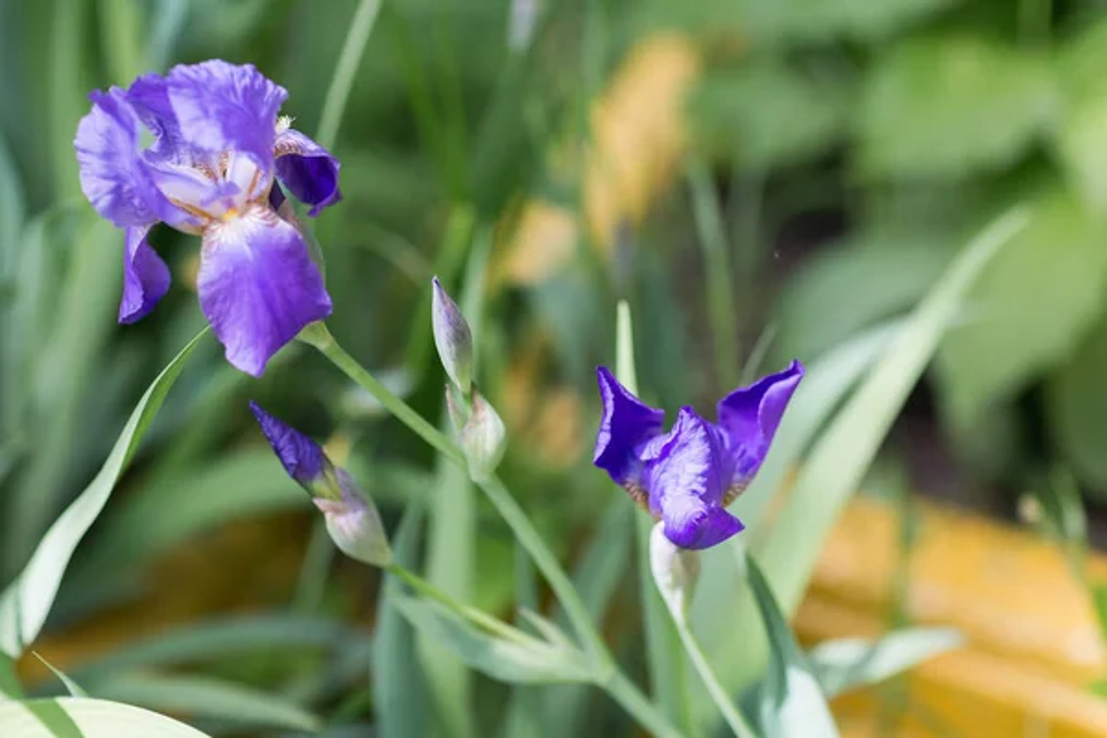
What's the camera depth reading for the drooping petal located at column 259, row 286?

551 mm

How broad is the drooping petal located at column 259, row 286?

38 mm

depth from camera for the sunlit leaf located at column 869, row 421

712 mm

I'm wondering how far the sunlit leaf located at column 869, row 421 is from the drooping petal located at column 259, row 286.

273 mm

